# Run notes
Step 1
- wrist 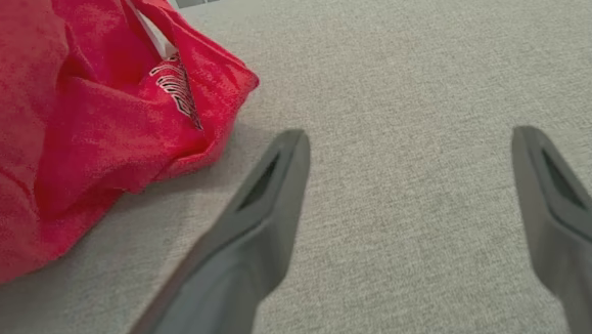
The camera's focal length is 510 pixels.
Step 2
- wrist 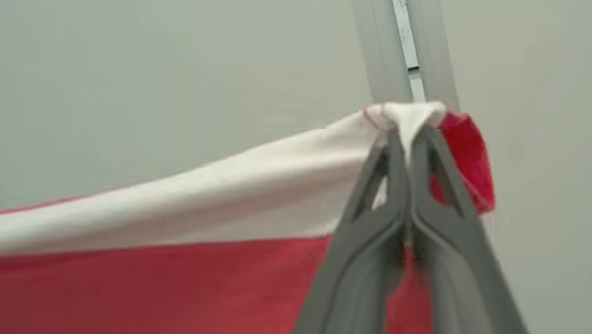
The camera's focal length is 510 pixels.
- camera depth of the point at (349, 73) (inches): 19.6
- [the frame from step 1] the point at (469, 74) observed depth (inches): 11.2
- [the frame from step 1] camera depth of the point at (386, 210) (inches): 8.9
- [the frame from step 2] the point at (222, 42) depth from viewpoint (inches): 21.6
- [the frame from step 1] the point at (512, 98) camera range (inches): 10.3
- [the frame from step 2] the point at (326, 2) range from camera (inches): 19.4
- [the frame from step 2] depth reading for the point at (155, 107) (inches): 23.5
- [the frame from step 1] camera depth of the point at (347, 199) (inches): 9.3
